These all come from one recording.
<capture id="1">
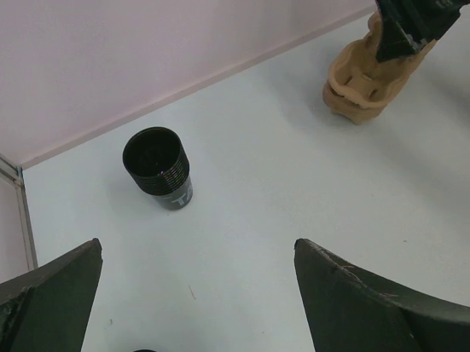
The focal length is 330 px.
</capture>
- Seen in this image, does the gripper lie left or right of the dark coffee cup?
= right
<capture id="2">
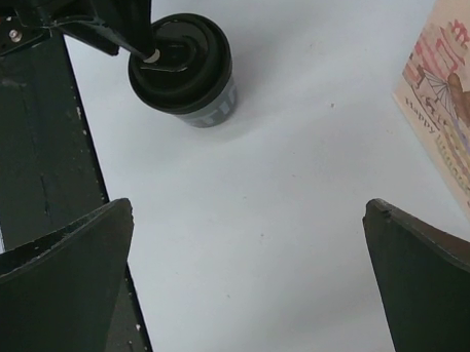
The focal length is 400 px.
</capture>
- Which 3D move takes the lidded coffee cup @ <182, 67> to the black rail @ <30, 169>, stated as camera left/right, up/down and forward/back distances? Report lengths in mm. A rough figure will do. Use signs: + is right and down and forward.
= (-185, 84, 116)
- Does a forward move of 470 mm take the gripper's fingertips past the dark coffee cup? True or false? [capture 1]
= True
